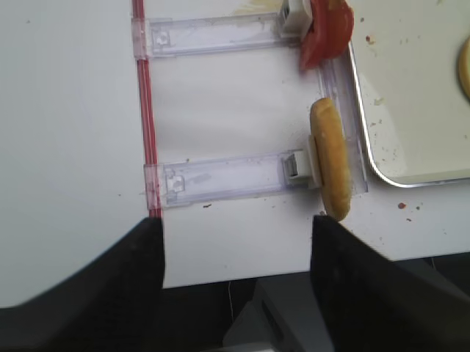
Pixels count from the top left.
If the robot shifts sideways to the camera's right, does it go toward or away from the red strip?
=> Away from.
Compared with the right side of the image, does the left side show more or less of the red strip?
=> More.
